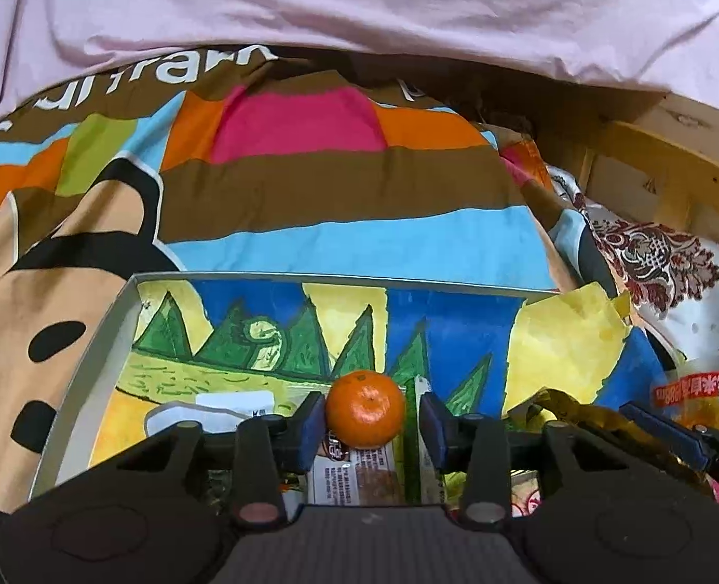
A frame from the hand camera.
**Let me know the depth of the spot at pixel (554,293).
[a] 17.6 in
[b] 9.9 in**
[b]

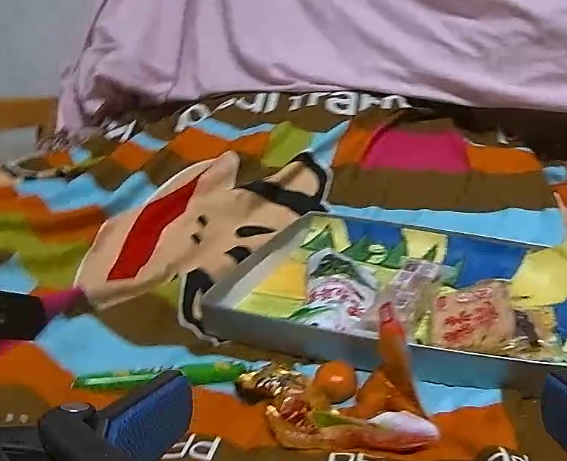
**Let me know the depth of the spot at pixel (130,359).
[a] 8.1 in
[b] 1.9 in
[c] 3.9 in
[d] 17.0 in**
[d]

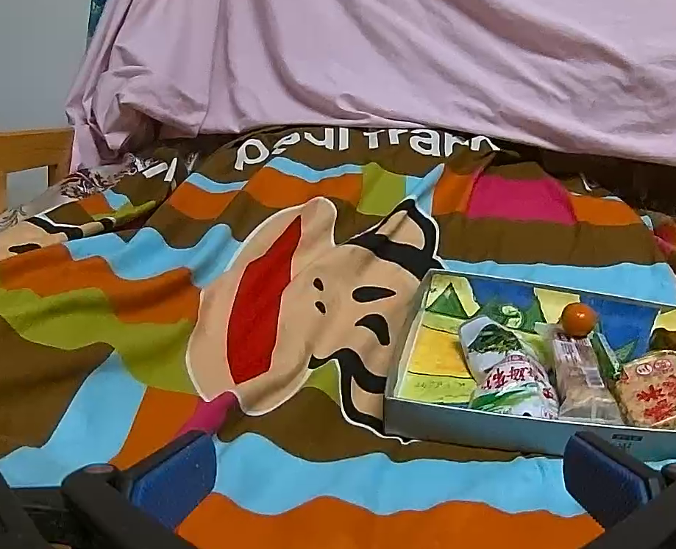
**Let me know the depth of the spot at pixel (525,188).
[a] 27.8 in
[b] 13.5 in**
[a]

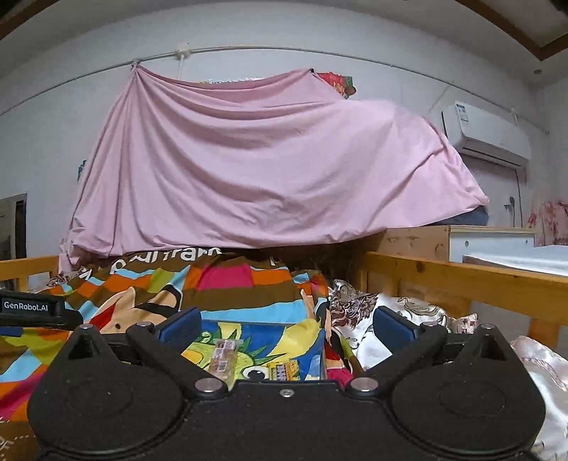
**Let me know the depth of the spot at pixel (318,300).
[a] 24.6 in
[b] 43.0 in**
[a]

